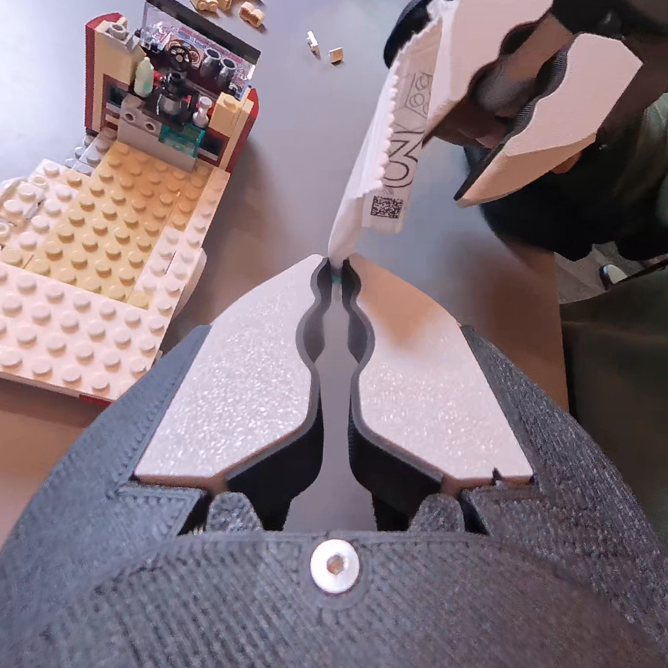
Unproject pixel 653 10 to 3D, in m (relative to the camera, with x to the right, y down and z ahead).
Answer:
(0.123, -0.125, 0.141)

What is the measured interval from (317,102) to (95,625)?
0.992ft

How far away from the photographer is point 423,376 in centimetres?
8.4

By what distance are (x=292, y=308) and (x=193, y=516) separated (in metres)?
0.05

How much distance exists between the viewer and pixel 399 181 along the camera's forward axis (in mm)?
88

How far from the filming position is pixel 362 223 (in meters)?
0.10

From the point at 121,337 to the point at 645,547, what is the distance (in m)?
0.14

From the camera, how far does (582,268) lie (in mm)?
2054

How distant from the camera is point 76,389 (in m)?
0.13

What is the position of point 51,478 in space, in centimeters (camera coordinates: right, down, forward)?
(-4.4, 2.2, 6.7)

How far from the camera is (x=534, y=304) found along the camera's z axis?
0.30m

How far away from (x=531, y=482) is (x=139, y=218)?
15.9 cm

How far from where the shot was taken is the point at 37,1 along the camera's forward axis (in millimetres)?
194

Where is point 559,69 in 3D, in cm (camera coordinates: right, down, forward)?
(8.4, -10.0, 14.0)

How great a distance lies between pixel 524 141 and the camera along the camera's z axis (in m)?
0.13

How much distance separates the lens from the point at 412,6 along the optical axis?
176 mm

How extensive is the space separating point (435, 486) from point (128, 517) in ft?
0.15
